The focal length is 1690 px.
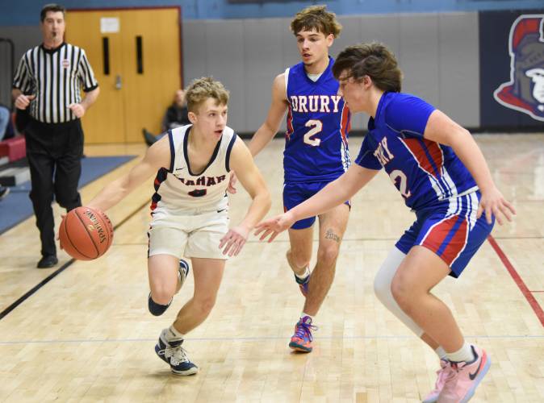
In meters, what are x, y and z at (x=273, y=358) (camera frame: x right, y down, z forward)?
(0.01, 0.79, 8.47)

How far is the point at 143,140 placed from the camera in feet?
107

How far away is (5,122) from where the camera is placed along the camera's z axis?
22.5 meters

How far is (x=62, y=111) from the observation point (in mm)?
12472

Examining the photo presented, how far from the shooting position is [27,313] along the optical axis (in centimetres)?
1023

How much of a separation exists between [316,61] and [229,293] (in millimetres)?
2336

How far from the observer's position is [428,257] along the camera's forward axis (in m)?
6.45

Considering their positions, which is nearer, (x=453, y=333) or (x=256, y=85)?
(x=453, y=333)

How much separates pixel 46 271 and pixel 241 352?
4.09 metres

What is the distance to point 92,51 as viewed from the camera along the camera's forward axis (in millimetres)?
31876

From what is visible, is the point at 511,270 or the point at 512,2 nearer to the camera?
the point at 511,270

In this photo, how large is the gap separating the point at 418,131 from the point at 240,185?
621 inches

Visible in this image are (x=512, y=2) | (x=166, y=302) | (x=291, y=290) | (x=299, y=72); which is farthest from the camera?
(x=512, y=2)

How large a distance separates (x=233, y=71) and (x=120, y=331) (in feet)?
73.9

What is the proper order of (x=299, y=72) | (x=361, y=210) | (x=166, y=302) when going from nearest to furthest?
(x=166, y=302)
(x=299, y=72)
(x=361, y=210)

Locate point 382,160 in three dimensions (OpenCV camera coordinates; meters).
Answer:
(0.45, -0.17, 6.84)

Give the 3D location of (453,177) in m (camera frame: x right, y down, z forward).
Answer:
(0.71, -0.09, 6.61)

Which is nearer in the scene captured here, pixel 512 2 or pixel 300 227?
pixel 300 227

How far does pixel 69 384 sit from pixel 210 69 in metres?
24.4

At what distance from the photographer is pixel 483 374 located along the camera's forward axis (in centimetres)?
675

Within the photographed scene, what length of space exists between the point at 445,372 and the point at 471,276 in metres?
4.71

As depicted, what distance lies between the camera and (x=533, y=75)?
3079 cm

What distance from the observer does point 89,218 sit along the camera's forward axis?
7.70 meters
